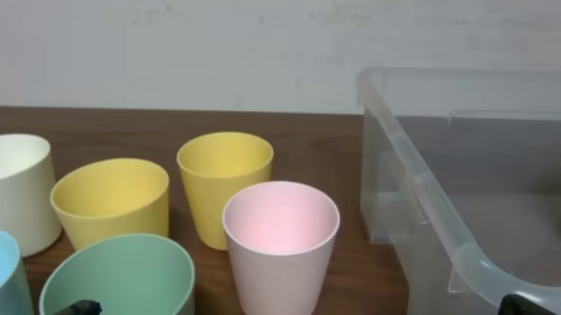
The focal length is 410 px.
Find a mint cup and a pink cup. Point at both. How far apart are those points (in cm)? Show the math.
Mint cup: pixel (132, 273), depth ≈ 25.3 cm
Pink cup: pixel (281, 213), depth ≈ 30.4 cm
Gap in the image plane ≈ 9.7 cm
Depth gap = 30.4 - 25.3 = 5.1 cm
Total distance = √(gap in the image plane² + depth gap²) = √(9.7² + 5.1²) = 11.0 cm
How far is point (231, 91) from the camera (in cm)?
58.4
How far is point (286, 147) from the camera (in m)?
0.52
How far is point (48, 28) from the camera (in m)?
0.54
